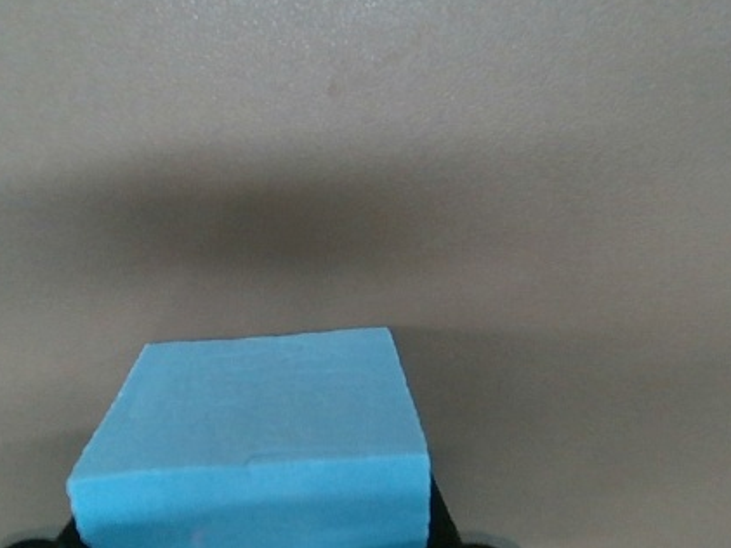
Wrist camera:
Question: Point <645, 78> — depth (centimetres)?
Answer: 15.0 cm

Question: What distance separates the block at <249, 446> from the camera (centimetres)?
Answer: 11.5 cm

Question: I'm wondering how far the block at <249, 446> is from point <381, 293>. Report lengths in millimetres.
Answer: 56 mm

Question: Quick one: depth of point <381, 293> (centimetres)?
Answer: 16.0 cm

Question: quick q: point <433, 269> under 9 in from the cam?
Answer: Yes

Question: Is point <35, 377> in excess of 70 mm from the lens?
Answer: Yes

